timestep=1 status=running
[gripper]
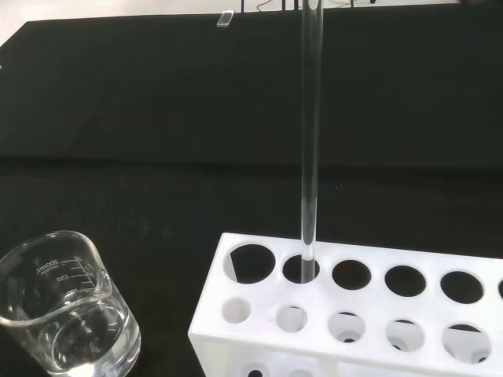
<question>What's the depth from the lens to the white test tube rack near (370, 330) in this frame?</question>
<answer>Approximately 9.6 in.</answer>
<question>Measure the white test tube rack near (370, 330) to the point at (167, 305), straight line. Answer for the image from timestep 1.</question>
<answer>My estimate is 7.1 in.</answer>
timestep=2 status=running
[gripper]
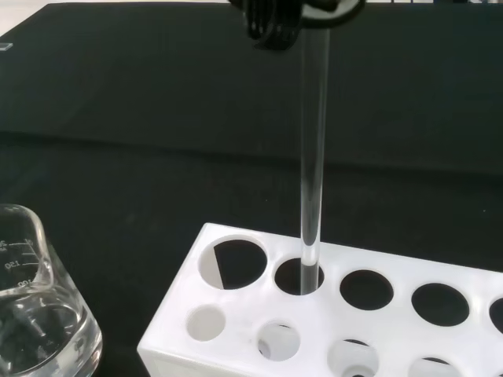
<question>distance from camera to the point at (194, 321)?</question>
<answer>I'd say 7.8 in.</answer>
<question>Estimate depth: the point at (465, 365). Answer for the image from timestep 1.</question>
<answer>Close to 8.9 in.</answer>
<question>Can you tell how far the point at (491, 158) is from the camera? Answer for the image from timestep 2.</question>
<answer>Its depth is about 14.9 in.</answer>
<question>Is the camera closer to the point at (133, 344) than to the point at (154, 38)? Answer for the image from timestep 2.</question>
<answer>Yep.</answer>
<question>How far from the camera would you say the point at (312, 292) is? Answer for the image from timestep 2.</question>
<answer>Maybe 7.9 in.</answer>
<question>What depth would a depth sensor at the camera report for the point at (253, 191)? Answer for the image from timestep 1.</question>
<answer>It's roughly 17.7 in from the lens.</answer>
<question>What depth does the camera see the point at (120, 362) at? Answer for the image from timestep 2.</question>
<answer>That's 11.1 in.</answer>
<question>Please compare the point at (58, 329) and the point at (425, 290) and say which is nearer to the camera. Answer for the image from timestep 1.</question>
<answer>The closer one is the point at (425, 290).</answer>
